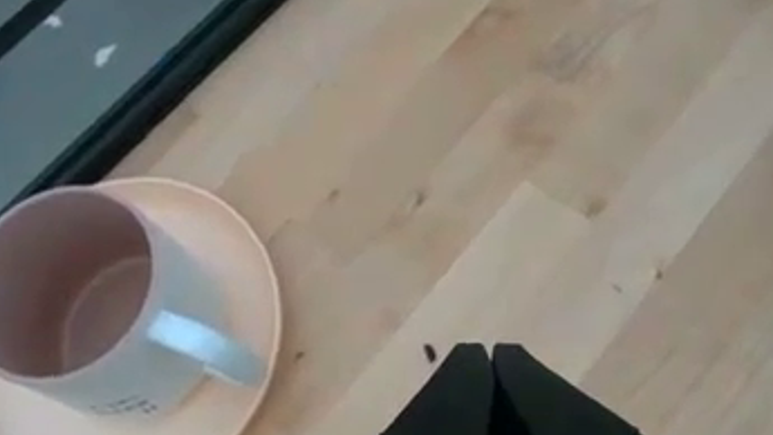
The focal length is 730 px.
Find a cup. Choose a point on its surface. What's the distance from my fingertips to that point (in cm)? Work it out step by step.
Where the fingertips would meet: at (485, 388), depth ≈ 11.0 cm
Cup: at (90, 306), depth ≈ 40.8 cm
Ahead = object depth - fingertip depth = 40.8 - 11.0 = 29.8 cm
Right of the fingertips ≈ -19.5 cm
Down from the fingertips ≈ 0.6 cm
Distance = √(ahead² + right² + down²) = √(29.8² + (-19.5)² + 0.6²) = 35.6 cm
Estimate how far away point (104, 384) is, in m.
0.325
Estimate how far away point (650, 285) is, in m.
0.391
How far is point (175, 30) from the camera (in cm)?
161.0
